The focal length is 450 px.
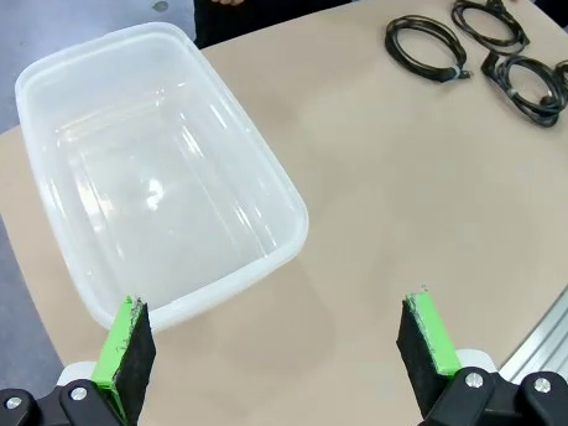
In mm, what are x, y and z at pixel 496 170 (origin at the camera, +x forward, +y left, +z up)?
(622, -320, 61)

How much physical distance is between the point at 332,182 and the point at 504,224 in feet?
0.832

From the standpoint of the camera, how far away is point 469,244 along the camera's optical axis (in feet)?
1.810

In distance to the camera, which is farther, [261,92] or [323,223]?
[261,92]

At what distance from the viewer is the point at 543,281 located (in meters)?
0.544

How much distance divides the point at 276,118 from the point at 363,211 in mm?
173

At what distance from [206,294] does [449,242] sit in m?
0.337

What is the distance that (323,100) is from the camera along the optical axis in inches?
24.74

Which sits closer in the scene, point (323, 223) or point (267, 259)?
point (267, 259)

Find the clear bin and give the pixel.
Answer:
(90,71)

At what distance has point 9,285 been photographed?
1.261 meters

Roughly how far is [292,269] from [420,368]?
15.12 inches

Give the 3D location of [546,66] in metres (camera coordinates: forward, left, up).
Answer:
(0.731, -0.509, 0.277)

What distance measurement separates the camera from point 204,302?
358 millimetres

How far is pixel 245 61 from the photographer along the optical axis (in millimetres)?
643

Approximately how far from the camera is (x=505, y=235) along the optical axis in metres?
0.569

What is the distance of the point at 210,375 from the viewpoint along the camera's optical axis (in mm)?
429

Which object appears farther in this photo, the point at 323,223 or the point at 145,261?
the point at 323,223
